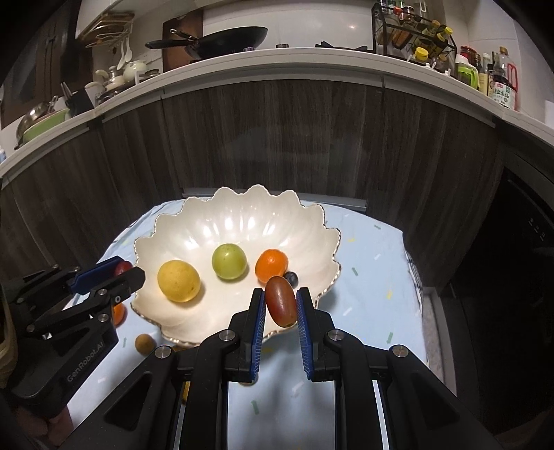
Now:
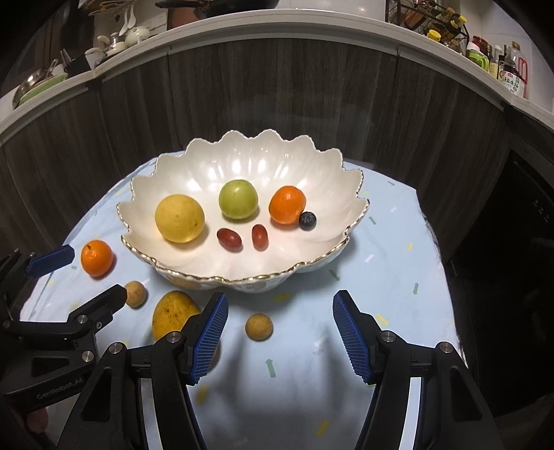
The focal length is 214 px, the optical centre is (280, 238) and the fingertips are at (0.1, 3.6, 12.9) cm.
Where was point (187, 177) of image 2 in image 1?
[184, 235]
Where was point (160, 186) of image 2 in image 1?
[161, 244]
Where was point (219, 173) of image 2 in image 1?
[213, 230]
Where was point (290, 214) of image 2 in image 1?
[273, 276]
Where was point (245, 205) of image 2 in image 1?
[235, 267]
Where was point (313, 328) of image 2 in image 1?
[291, 376]
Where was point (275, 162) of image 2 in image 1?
[263, 219]
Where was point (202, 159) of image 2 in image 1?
[197, 217]
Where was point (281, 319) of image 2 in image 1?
[265, 369]
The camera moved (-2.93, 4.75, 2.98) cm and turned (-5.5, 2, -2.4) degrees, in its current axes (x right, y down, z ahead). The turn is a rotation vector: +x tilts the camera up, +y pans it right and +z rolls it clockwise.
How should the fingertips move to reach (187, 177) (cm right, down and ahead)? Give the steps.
In image 1: (184, 235)
Lens distortion: too large to triangulate
Depth by eye ≈ 29.2 cm
Right of the camera ≈ -14.1 cm
Down from the camera ≈ -9.2 cm
From the fingertips = (right, down, depth) − fingertips = (-14.1, -9.2, 29.2) − (0.1, 3.6, 12.9) = (-14.2, -12.8, 16.3) cm
Between the fingers? no
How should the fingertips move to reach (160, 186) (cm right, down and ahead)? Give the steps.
In image 1: (161, 244)
Lens distortion: too large to triangulate
Depth by eye ≈ 25.7 cm
Right of the camera ≈ -16.7 cm
Down from the camera ≈ -7.2 cm
From the fingertips = (right, down, depth) − fingertips = (-16.7, -7.2, 25.7) − (0.1, 3.6, 12.9) = (-16.8, -10.8, 12.8) cm
Between the fingers? no
